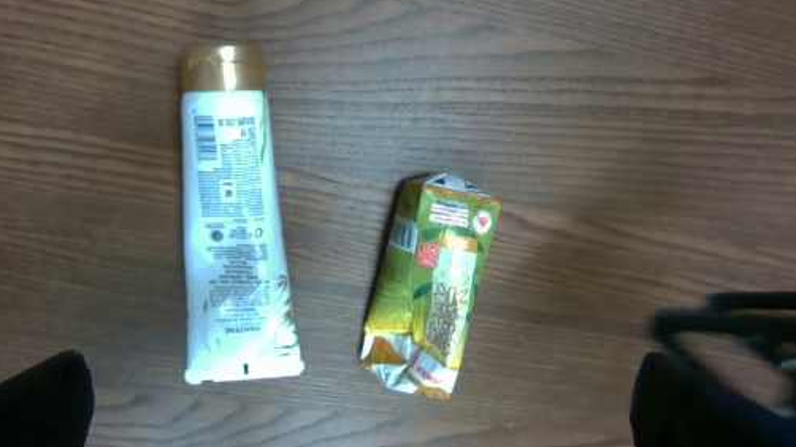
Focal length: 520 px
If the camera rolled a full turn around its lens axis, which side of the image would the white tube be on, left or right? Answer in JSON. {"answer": "left"}
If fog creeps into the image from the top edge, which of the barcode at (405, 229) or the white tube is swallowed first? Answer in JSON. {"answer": "the barcode"}
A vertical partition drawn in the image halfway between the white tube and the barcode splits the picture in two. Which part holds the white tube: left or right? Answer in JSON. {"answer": "left"}
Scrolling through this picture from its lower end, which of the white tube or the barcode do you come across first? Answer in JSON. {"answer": "the white tube"}
